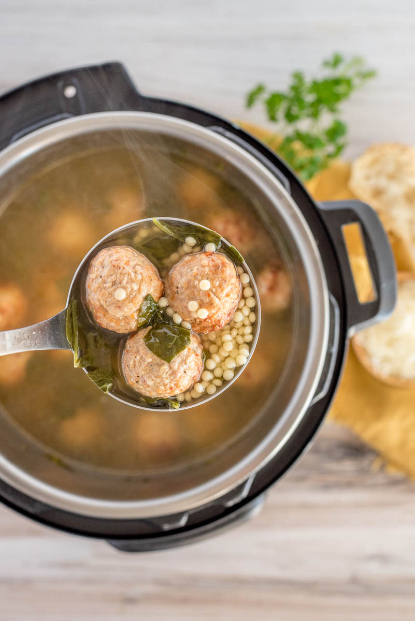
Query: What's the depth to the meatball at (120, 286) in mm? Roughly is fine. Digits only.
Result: 338
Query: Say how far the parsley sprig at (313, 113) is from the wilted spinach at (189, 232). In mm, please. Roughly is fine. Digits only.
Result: 170
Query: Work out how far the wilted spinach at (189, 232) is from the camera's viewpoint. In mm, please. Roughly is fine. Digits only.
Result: 369
